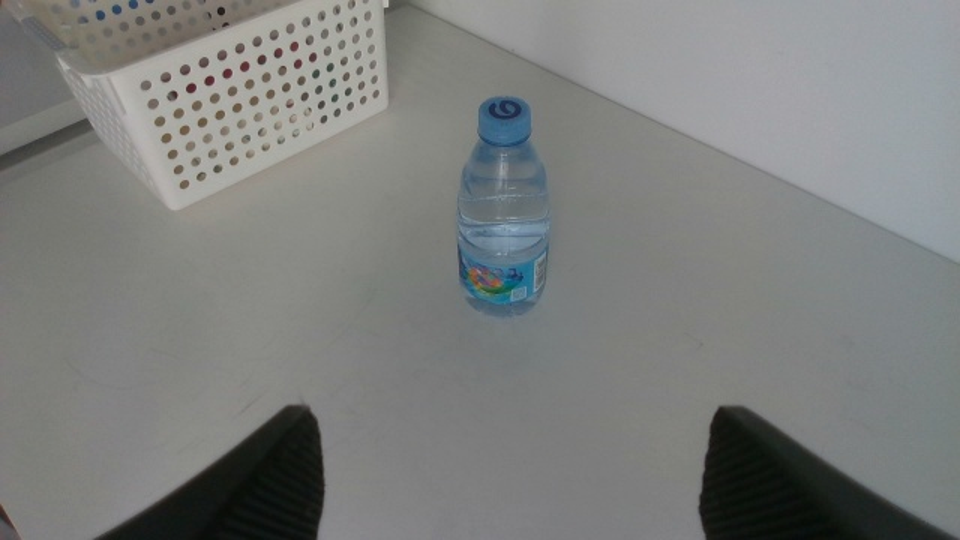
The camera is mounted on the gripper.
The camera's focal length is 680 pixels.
Determine the physical width of the bottle. In mm, please. A rough figure will do. Leave out the unit.
=> 59
how far is it the blue cap located at 504,111 to the bottle located at 504,200
In mm, please. A rough figure will do. Leave out the unit.
=> 54
What's the minimum gripper opening that fits around the blue cap in mm? A rough figure will do. Leave out the unit.
=> 30
